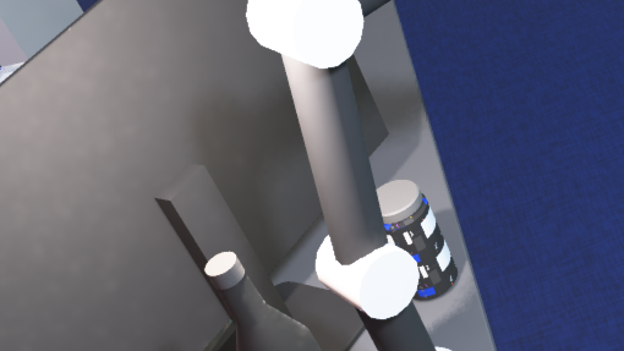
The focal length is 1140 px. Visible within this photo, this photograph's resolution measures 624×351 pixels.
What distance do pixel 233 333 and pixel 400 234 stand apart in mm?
274

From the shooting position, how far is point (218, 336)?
4.625ft

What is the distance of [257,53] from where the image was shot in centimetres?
125.7

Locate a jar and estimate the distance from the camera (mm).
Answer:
(417, 236), 1254 mm

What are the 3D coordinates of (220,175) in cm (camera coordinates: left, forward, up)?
(9.8, 123.6, 0.0)

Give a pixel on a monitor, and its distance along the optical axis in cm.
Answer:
[110, 215], 113.6 cm

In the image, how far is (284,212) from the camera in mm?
1312

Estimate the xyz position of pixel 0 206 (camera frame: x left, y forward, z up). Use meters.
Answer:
(0.279, 1.047, -0.028)

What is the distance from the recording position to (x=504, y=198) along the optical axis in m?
2.833

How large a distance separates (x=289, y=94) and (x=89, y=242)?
0.303 m

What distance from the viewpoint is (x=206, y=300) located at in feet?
4.064

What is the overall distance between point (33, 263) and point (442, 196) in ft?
1.880

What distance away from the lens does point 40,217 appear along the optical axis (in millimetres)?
1079

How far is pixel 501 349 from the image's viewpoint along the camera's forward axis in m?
2.430

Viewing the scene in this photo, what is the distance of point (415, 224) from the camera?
124.7 centimetres

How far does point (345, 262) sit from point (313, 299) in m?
0.333
